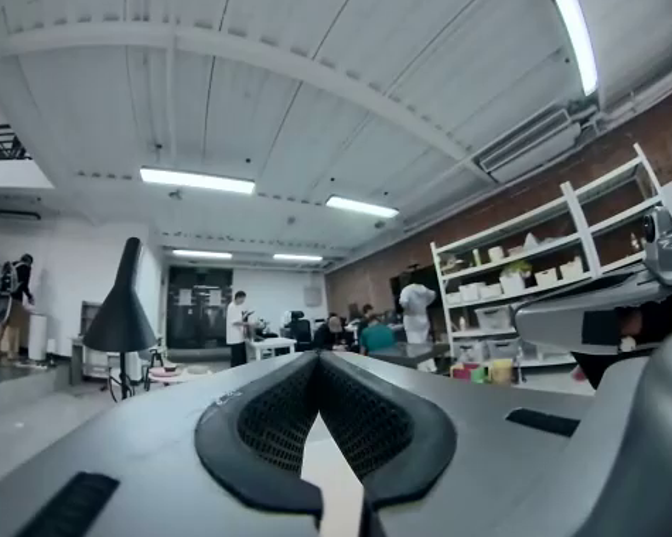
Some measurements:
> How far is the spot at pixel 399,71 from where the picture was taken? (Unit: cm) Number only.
142.5
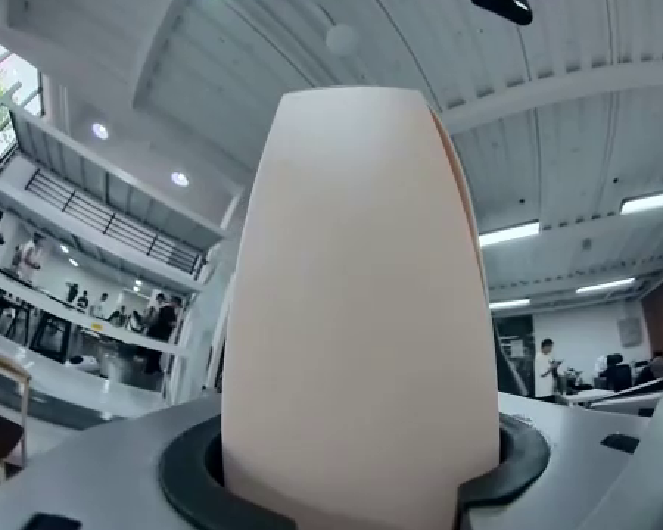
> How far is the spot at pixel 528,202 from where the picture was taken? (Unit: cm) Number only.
200.2
